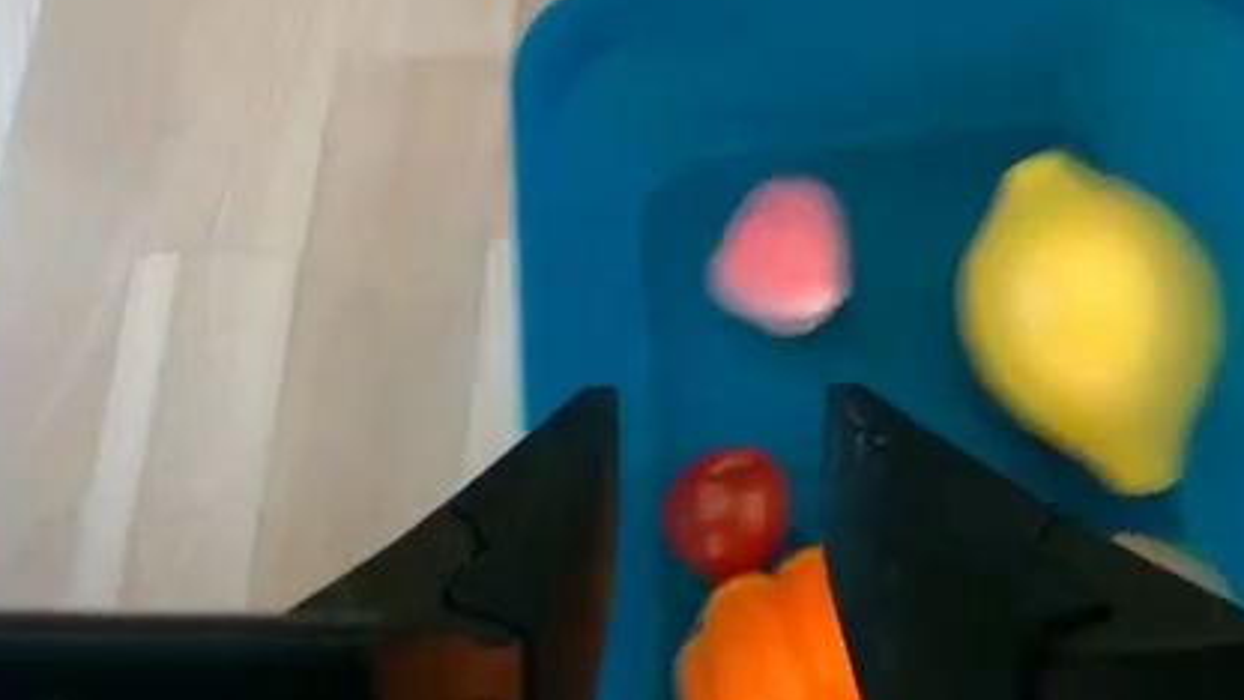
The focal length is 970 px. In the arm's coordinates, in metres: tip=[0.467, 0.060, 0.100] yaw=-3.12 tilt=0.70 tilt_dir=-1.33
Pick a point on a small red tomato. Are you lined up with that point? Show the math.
Small red tomato: at (725, 507)
Spot straight below the gripper: (767, 497)
Gap right in the image ≈ -0.008 m
Gap up in the image ≈ -0.002 m
Image right, in the arm's axes = (cos(yaw), sin(yaw)) = (cos(-3.12), sin(-3.12)) = (-1.000, -0.022)
Image up, in the arm's axes = (-sin(yaw), cos(yaw)) = (0.022, -1.000)
Move = gap right * image right + gap up * image up = -0.008 * (-1.000, -0.022) + (-0.002) * (0.022, -1.000) = (0.008, 0.002) m
Target = tip + move = (0.467, 0.060) + (0.008, 0.002) = (0.475, 0.062) m
Distance to move = sqrt(0.008^2 + 0.002^2) = 0.008 m
Lined up (within 0.02 m)? 0.008 < 0.02, so yes
